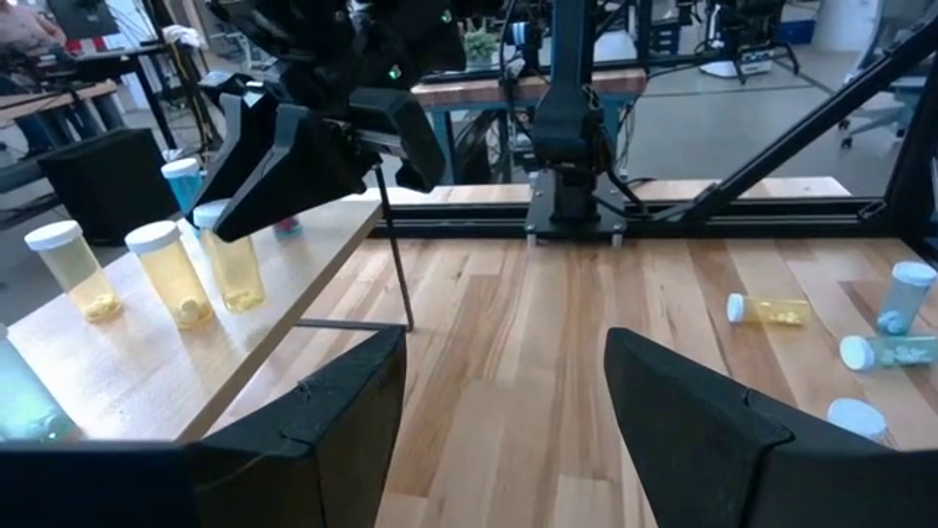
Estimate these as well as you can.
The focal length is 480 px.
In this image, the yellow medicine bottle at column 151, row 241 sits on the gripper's left.
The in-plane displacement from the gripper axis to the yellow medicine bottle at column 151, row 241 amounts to 7.5 inches to the left and 0.8 inches down.
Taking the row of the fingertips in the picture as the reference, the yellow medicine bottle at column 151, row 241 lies above it.
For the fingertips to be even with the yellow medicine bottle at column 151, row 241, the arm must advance 6.1 inches.
